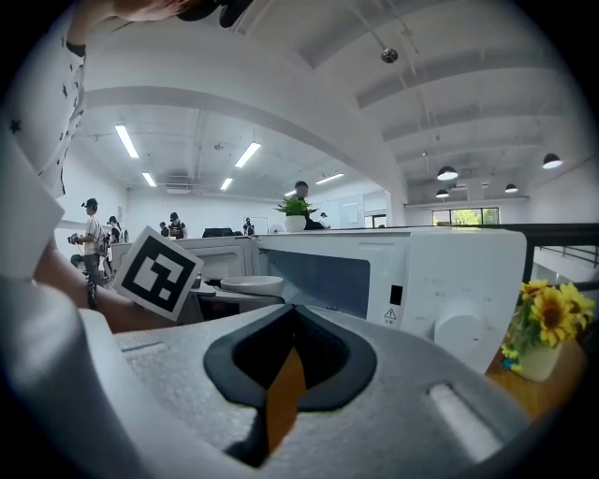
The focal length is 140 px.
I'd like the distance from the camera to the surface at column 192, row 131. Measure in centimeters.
Depth: 227.9 cm.
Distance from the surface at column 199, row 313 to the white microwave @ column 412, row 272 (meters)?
About 0.202 m.
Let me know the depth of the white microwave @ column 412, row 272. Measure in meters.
Its depth is about 0.096 m.
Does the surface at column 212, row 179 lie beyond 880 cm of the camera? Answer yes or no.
No
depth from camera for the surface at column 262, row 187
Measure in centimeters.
It's roughly 552.0 cm from the lens.
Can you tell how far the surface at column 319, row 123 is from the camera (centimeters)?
Depth: 150.3 cm.
